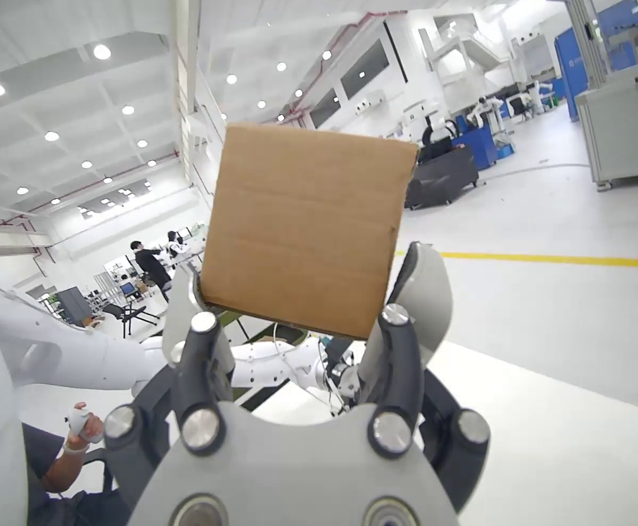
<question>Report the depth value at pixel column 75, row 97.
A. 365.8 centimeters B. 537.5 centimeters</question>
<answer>A. 365.8 centimeters</answer>
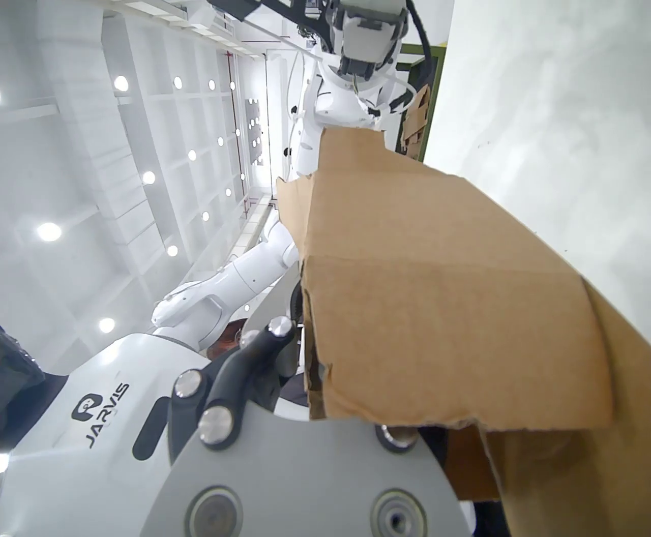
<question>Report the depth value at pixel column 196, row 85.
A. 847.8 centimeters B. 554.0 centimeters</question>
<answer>B. 554.0 centimeters</answer>
